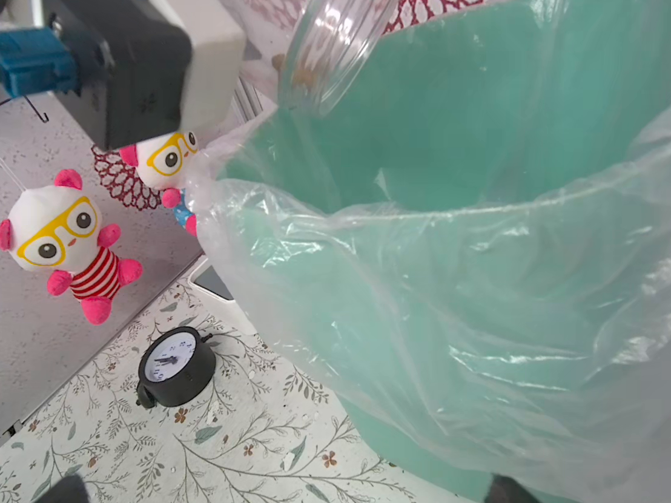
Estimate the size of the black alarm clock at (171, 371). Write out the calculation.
Actual size ≈ 11.0 cm
Edge pixels: (137, 399), (206, 344)
Size in the image = √((206 - 137)² + (399 - 344)²) = 88 px
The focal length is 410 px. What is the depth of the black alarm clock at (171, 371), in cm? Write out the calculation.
Depth = focal length · actual size / size in the image = 410 · 11.0 / 88 = 51.2 cm
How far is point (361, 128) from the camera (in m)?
0.326
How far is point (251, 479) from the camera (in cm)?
38.5
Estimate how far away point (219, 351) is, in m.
0.530
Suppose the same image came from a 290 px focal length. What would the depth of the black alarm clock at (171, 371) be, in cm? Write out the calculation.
Depth = focal length · actual size / size in the image = 290 · 11.0 / 88 = 36.2 cm
